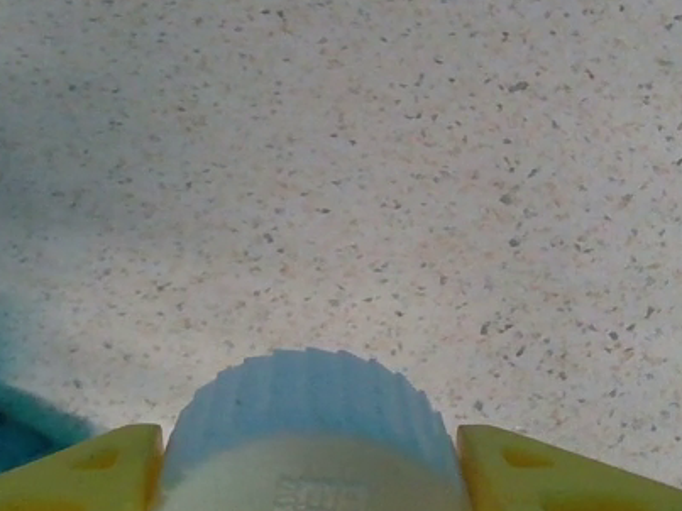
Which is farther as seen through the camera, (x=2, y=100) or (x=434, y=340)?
(x=2, y=100)

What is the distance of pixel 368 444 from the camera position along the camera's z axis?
3.04 inches

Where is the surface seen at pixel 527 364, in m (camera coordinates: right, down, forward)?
(0.074, 0.043, 0.270)

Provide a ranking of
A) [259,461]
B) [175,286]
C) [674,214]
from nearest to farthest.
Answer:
1. [259,461]
2. [674,214]
3. [175,286]

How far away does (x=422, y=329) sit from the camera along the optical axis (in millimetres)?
279

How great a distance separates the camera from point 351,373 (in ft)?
0.285

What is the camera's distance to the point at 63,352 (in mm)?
321

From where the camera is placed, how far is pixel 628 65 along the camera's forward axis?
0.250 metres

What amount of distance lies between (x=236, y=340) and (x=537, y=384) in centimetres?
12.9

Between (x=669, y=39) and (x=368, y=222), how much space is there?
5.22 inches

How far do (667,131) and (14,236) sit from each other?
296 mm

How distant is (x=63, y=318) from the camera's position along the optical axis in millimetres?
319

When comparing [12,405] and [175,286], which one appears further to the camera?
[12,405]

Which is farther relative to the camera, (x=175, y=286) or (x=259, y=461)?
(x=175, y=286)

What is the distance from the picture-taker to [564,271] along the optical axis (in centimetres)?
26.3

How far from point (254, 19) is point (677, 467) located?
247 millimetres

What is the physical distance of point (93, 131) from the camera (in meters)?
0.306

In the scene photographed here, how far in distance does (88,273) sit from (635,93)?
25.0cm

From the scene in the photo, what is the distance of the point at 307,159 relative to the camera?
0.283 meters

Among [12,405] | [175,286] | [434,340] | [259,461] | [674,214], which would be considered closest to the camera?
[259,461]

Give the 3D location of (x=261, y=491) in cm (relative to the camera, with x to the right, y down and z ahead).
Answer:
(-0.9, 2.7, 7.8)

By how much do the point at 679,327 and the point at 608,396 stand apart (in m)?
0.037

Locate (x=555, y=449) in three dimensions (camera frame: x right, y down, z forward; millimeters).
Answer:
(26, 24, 84)
